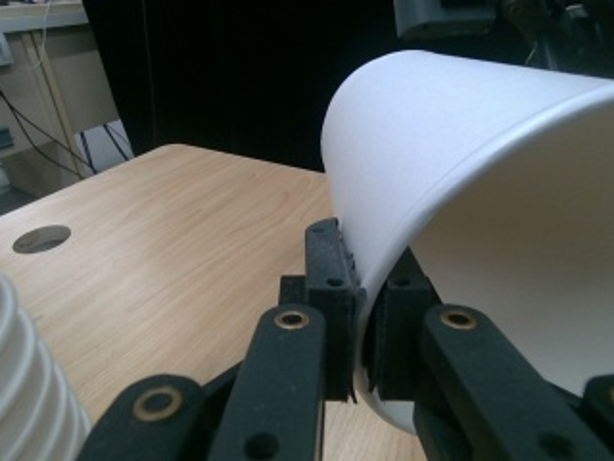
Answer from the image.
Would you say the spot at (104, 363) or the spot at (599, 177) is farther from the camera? the spot at (104, 363)
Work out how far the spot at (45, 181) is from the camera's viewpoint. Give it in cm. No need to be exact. 165cm
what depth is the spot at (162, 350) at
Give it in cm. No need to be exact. 27cm
